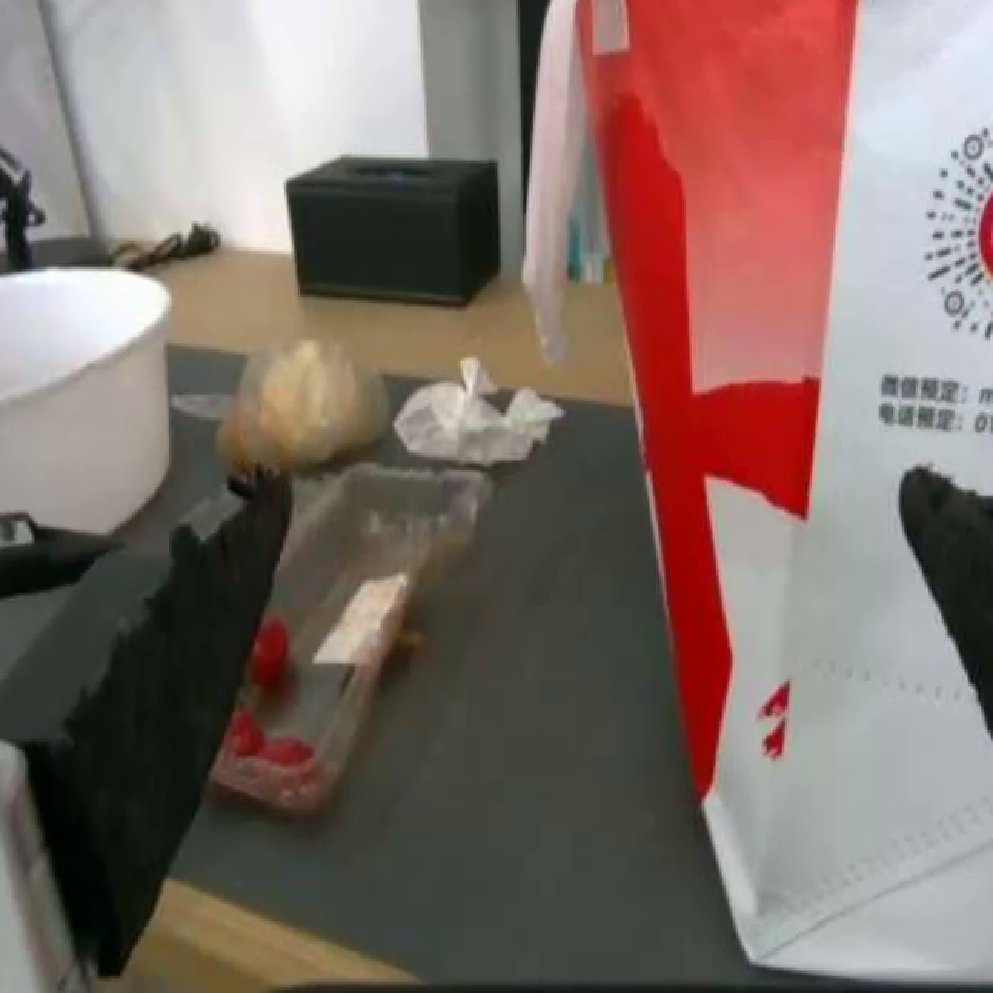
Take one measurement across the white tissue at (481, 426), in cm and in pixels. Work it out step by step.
True size ≈ 8.5 cm
Edges: (416, 390), (529, 453)
Apparent size = √((529 − 416)² + (453 − 390)²) = 129 px
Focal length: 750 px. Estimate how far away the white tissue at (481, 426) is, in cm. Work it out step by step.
Depth = focal length × true size ÷ apparent size = 750 × 8.5 ÷ 129 = 49.4 cm
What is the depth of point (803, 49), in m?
0.190
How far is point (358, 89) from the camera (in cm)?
87.9
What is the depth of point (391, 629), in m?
0.372
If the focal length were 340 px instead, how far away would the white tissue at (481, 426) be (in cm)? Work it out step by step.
Depth = focal length × true size ÷ apparent size = 340 × 8.5 ÷ 129 = 22.4 cm
